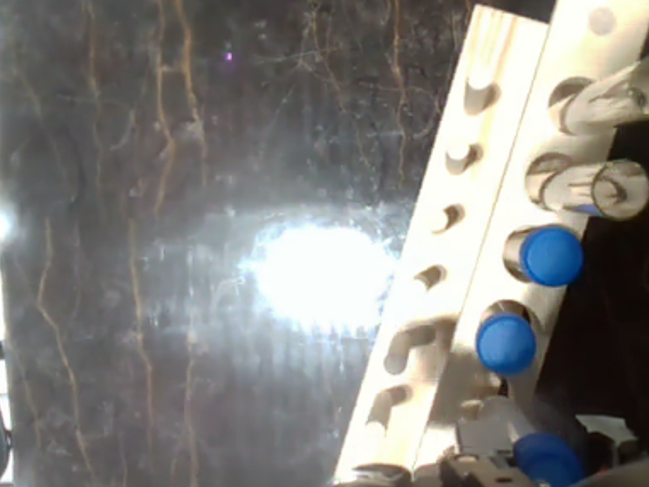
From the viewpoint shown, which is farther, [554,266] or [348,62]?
[348,62]

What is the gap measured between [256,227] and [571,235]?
17.2 centimetres

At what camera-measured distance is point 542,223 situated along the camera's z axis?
0.917 feet

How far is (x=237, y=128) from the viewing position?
0.383m

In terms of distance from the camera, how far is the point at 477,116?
355 millimetres

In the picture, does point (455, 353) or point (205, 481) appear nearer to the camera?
point (455, 353)

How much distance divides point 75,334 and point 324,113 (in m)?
0.163

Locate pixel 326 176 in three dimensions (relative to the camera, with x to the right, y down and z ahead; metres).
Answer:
(0.001, -0.033, 0.377)

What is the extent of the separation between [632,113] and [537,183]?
2.63 inches

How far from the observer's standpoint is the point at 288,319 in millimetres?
380

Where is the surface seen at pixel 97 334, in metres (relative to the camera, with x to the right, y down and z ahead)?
(-0.110, 0.045, 0.391)

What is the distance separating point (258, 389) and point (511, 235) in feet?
0.531

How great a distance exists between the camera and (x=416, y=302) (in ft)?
1.171

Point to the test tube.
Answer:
(551, 457)

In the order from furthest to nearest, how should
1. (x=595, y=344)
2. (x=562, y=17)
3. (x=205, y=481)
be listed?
(x=205, y=481), (x=595, y=344), (x=562, y=17)

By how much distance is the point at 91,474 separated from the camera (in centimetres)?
39.2

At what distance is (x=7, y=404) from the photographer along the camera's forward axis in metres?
0.399

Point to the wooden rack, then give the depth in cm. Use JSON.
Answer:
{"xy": [506, 213], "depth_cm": 28.5}

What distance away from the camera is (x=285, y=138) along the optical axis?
38.0 centimetres
